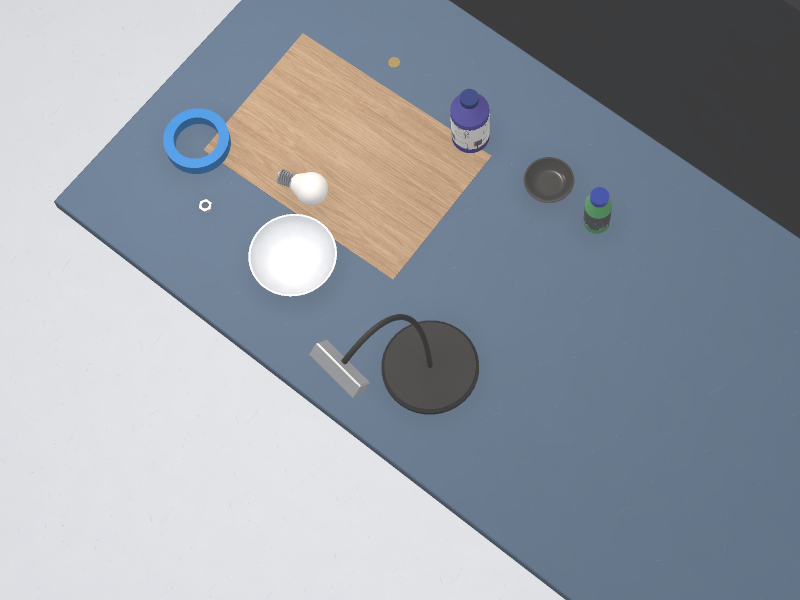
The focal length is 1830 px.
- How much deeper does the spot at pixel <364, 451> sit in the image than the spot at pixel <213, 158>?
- Approximately 0.60m
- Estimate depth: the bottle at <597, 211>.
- Approximately 2.90m
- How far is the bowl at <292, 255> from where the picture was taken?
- Approximately 2.98m
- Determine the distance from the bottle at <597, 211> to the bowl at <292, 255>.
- Approximately 0.50m
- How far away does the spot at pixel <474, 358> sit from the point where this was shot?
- Approximately 2.89m
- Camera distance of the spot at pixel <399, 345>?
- Approximately 2.90m
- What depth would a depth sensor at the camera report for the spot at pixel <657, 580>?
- Approximately 2.76m
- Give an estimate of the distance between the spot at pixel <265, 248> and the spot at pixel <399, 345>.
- Approximately 0.28m
